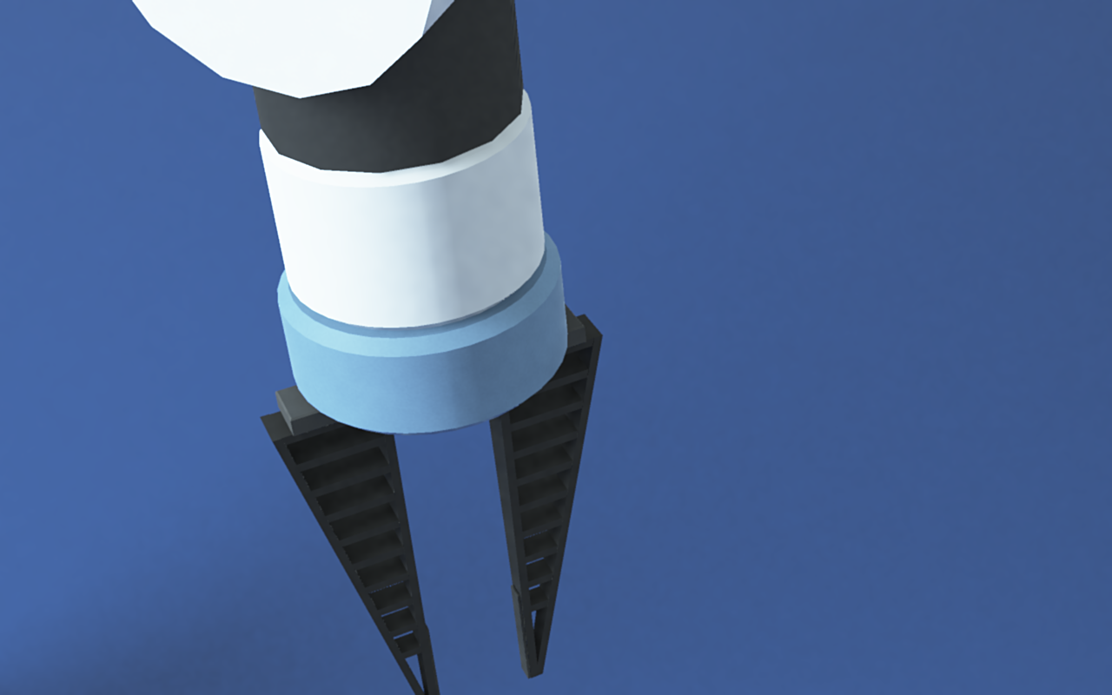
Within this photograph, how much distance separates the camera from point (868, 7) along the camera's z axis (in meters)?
1.488

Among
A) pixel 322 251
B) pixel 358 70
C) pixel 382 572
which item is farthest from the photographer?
pixel 382 572

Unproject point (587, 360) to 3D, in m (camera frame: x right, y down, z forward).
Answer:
(0.009, 0.004, 0.483)

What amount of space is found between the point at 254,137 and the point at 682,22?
1.296 ft

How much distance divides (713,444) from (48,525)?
399 millimetres

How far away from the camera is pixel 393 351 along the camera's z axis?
42.0cm

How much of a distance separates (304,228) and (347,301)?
21mm

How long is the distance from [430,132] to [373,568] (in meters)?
0.159

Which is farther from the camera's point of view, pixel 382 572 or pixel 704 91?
pixel 704 91

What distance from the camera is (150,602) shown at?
929 mm

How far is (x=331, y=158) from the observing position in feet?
1.299

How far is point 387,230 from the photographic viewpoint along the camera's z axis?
0.403m

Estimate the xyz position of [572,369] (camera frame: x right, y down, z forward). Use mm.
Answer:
(5, 6, 484)

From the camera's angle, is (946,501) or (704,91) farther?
(704,91)

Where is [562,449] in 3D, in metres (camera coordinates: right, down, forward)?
(0.002, 0.030, 0.505)

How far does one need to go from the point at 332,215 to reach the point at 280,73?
0.044 m

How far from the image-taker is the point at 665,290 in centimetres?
116.7

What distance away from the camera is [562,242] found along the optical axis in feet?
3.937

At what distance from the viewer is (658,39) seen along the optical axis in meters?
1.421

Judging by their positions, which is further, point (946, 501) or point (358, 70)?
point (946, 501)

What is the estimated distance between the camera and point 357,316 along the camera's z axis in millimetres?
420

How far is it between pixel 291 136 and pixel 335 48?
0.044m

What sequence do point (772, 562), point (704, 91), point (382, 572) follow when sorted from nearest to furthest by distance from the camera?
point (382, 572), point (772, 562), point (704, 91)
